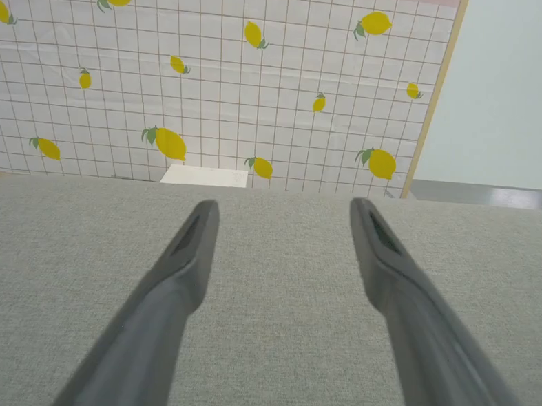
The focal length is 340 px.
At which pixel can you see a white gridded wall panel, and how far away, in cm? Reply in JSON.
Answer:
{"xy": [218, 73], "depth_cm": 81.0}

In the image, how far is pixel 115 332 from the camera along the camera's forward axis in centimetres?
6.5

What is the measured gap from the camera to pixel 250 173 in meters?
0.953

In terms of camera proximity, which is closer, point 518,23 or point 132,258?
point 132,258

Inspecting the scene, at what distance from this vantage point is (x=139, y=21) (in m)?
0.746

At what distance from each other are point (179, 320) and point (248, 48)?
0.805 metres

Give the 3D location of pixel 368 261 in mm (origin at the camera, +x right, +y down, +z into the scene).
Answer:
(25, 15, 87)

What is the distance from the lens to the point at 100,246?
30.4 centimetres

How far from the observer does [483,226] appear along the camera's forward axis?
1.327 feet

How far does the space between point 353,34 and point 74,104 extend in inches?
28.43

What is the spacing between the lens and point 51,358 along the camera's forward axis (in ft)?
0.697

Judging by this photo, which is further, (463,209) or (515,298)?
(463,209)

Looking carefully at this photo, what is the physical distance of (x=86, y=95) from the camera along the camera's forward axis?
0.836 m

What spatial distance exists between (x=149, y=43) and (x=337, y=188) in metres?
0.617

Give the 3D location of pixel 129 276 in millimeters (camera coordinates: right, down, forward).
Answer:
(-114, 59, 274)

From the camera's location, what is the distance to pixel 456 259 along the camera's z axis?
33.5cm

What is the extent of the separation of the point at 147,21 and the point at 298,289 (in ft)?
2.438

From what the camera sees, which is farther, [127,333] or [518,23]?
[518,23]
